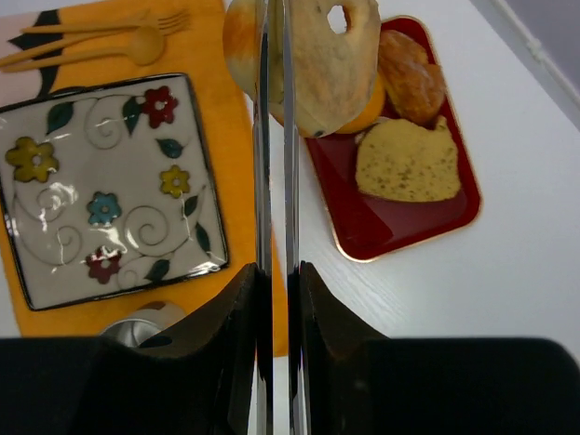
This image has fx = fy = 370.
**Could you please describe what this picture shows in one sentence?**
A gripper is holding a bread-like item above a white surface, with a red tray of similar food on the right and a flower-patterned square plate, wooden utensils and a cup on an orange mat on the left.

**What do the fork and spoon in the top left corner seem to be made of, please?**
Wood, it seems

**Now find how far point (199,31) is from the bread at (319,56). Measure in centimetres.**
approximately 27.3 cm

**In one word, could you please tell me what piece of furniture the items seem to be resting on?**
Table

